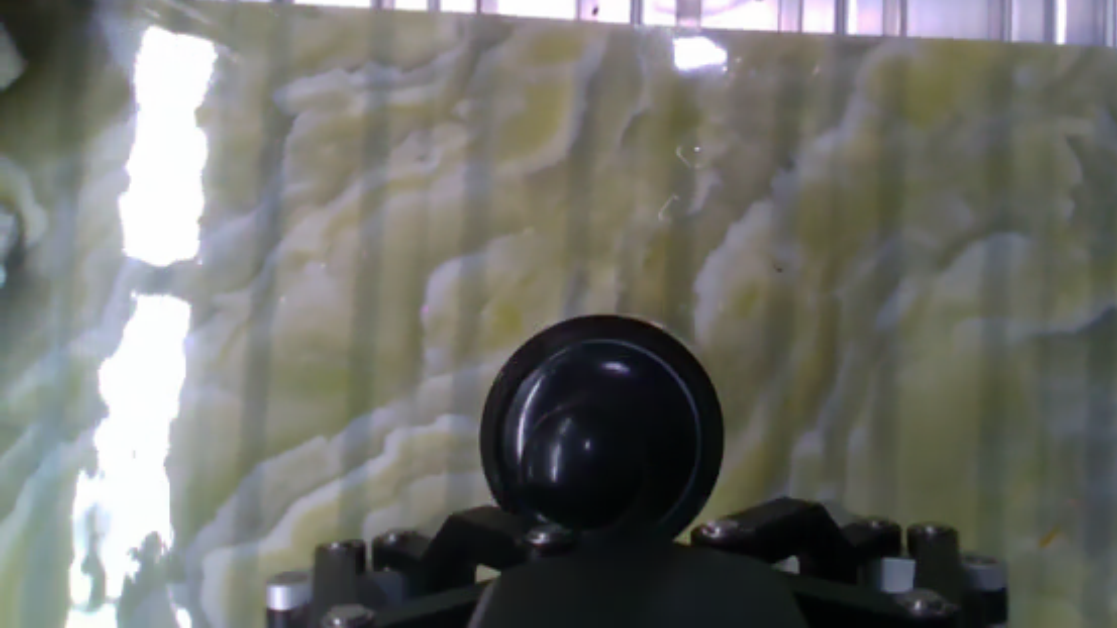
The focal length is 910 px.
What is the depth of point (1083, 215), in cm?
34.9
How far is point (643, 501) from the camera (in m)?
0.20
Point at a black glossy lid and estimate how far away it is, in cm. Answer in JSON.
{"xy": [602, 416], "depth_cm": 18.5}
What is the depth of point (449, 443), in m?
0.35
